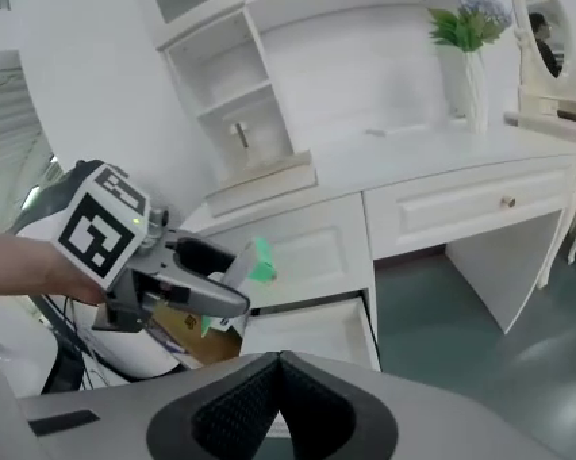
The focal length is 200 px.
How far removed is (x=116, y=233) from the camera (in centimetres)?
12.8

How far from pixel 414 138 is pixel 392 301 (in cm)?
75.7

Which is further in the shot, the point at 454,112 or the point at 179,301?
the point at 454,112

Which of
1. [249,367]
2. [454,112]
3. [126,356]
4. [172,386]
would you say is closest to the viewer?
[172,386]

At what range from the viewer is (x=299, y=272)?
15.91 inches

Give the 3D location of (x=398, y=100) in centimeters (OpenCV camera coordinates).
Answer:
(44.7, -53.4, 71.5)

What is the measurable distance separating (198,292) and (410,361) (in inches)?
33.77

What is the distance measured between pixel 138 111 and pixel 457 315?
5.632ft

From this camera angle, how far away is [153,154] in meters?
0.871

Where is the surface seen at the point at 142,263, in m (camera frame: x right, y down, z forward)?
(-0.122, 0.026, 0.149)

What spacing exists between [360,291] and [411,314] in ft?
1.649

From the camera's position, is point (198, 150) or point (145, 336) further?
point (198, 150)

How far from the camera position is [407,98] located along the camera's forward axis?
705 mm

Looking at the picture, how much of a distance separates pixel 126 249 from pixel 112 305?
0.199ft

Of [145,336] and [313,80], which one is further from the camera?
[313,80]

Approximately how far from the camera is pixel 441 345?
24.82 inches

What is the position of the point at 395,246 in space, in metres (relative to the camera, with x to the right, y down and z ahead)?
(0.202, 0.029, 0.358)

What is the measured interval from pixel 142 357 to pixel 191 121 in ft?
2.927

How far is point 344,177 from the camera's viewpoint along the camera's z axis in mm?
349

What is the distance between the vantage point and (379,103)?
0.731 meters

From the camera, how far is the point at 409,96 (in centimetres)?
70.2

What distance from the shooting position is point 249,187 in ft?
1.205

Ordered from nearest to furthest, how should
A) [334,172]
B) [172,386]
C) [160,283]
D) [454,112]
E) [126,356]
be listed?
[172,386], [160,283], [334,172], [126,356], [454,112]
